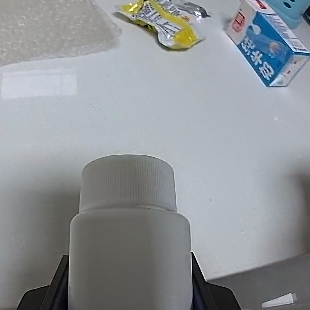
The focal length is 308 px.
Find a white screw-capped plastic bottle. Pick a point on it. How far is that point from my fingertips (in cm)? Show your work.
Where the fingertips would meet: pixel (125, 272), depth ~ 13.1 cm
White screw-capped plastic bottle: pixel (129, 253), depth ~ 9.2 cm
Ahead = object depth - fingertip depth = 9.2 - 13.1 = -3.9 cm
Right of the fingertips ~ 0.1 cm
Down from the fingertips ~ -1.6 cm
Distance = sqrt(ahead**2 + right**2 + down**2) = sqrt((-3.9)**2 + 0.1**2 + (-1.6)**2) = 4.2 cm
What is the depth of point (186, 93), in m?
0.30
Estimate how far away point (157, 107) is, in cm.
28.8
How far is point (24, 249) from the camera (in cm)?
21.2
